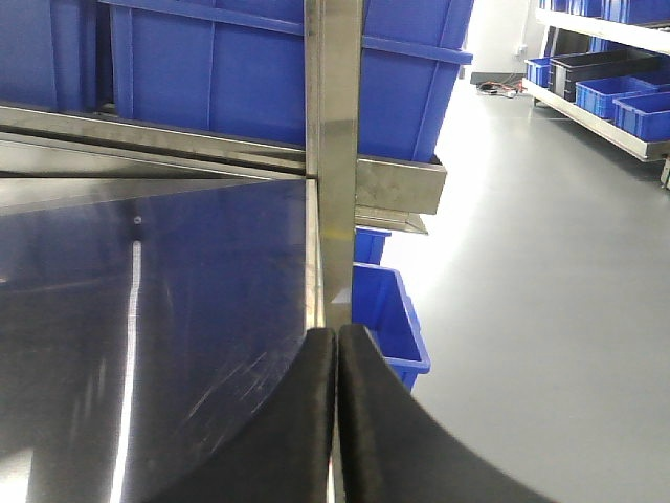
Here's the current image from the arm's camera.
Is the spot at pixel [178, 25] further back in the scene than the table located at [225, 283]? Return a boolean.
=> True
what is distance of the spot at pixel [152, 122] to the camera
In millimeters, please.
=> About 715 millimeters
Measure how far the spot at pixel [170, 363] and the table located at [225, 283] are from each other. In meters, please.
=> About 0.103 meters
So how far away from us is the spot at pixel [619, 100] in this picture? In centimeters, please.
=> About 299.0 centimeters
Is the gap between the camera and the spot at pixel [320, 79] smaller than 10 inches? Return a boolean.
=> False
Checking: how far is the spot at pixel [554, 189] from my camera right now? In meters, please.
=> About 2.756 meters
